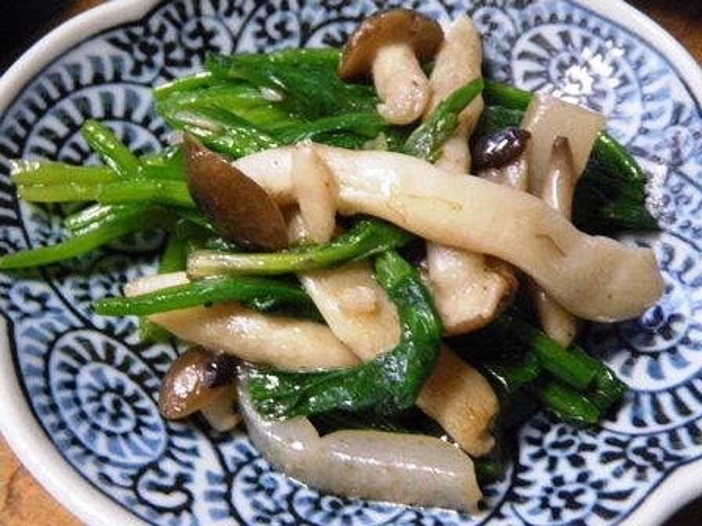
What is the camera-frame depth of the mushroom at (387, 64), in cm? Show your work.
Edge pixels: (411, 9), (385, 121)
Physical span across the view ≈ 2.8 cm
Span in the image = √((411 − 385)² + (121 − 9)²) = 115 px
Focal length ≈ 1030 px
Depth = focal length × physical span / span in the image = 1030 × 2.8 / 115 = 25.1 cm
